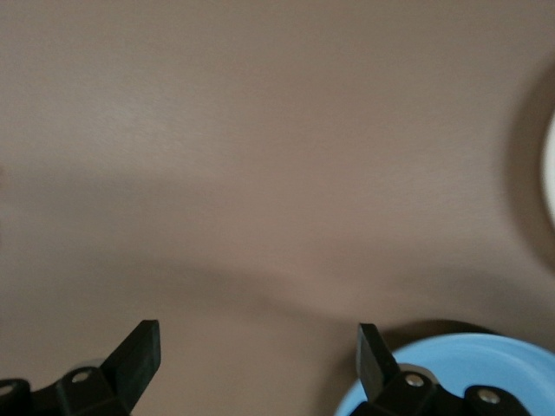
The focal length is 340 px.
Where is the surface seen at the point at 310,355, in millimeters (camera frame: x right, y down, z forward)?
(23, 112, 260)

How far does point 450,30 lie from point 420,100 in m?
0.05

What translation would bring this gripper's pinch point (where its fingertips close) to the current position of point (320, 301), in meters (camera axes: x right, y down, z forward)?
(0.041, 0.006, 0.093)

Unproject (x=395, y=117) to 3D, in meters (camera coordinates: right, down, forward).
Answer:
(0.084, -0.069, 0.246)

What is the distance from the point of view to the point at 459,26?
9.43 inches

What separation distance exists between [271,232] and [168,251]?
0.08 metres

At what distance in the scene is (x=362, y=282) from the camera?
0.25 meters

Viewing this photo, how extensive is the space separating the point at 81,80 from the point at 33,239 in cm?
13.5

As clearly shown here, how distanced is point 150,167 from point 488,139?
25.4 centimetres

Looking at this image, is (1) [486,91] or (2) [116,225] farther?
(2) [116,225]

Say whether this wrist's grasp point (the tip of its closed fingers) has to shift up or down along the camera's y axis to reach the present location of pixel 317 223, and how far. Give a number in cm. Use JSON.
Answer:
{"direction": "up", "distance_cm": 5.4}

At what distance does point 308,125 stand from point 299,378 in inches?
7.70

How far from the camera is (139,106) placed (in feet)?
0.85

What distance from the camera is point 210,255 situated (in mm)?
262

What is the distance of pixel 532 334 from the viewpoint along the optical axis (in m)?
0.25

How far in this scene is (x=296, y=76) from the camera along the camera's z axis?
25.0 centimetres

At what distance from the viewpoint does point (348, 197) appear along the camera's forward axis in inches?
9.91

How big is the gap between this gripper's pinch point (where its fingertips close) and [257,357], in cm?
11.3

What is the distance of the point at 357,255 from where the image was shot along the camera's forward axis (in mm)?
253

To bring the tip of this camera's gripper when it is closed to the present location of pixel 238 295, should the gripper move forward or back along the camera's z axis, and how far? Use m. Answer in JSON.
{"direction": "forward", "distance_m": 0.098}

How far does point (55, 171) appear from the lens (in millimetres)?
268

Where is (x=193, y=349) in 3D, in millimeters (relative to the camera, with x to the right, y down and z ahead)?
(-69, 110, 267)

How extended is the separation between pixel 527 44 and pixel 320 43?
0.15 metres
